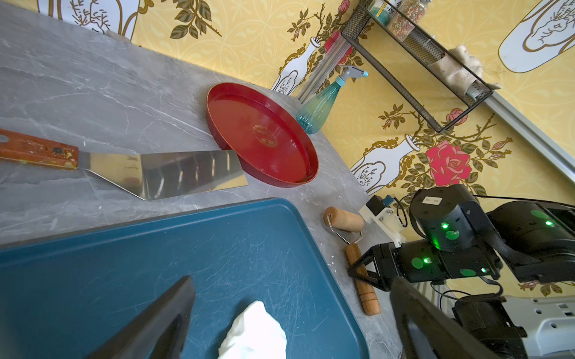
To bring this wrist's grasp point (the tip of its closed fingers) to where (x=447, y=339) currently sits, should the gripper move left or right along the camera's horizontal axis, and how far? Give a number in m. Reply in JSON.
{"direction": "right", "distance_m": 0.049}

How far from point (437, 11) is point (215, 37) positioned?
656 mm

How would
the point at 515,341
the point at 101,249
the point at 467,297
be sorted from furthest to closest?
1. the point at 467,297
2. the point at 515,341
3. the point at 101,249

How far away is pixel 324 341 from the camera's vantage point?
0.885 ft

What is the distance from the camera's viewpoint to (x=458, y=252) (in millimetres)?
264

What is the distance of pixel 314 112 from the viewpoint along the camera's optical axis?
2.118ft

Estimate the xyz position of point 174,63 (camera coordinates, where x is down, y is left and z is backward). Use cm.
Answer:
(-23.0, 25.7, -44.7)

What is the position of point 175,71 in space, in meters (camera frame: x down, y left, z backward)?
(-0.207, 0.246, -0.433)

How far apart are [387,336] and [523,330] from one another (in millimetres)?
187

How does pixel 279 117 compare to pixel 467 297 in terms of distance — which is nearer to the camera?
pixel 467 297

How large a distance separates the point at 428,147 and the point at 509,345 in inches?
19.30

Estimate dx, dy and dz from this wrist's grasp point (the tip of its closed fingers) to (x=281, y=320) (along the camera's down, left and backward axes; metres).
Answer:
(0.122, 0.010, -0.156)

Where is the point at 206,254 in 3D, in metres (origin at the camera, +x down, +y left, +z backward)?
(0.093, 0.101, -0.246)

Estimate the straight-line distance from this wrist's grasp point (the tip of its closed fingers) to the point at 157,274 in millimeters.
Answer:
180

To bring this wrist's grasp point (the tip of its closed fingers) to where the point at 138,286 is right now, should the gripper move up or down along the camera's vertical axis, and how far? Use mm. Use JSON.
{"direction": "down", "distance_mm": 51}

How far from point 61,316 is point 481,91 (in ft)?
2.544

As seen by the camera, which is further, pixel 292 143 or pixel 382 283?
pixel 292 143

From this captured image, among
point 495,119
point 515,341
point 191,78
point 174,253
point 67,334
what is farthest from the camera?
point 495,119

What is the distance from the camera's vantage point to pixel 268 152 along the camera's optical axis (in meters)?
0.462

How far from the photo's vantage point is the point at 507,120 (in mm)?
511

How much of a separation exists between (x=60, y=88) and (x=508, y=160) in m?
0.932

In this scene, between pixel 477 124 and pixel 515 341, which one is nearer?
pixel 515 341

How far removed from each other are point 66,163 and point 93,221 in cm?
5.8

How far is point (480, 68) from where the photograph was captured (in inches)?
18.93

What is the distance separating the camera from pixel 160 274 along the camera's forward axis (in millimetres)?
207

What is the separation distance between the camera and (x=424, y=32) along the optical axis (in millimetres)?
553

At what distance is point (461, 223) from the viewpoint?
0.245m
